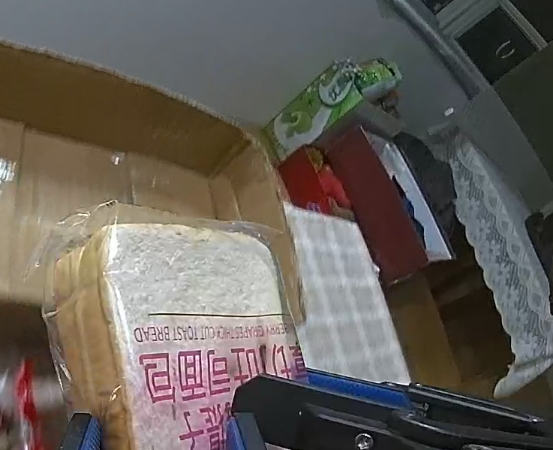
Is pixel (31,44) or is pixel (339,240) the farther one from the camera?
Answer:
Pixel (31,44)
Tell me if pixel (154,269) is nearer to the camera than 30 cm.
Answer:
Yep
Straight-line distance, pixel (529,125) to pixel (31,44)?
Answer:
~132.2 cm
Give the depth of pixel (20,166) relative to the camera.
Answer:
~26.5 cm
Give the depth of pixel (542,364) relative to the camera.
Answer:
~103.2 cm
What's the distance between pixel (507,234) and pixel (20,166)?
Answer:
~120.6 cm
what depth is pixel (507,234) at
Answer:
~116.4 cm
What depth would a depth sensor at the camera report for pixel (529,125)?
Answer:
~126.0 cm
